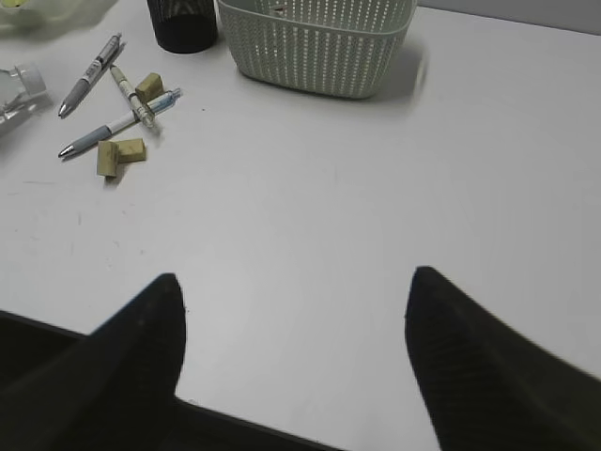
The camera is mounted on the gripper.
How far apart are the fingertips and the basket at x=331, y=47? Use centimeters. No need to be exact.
39 cm
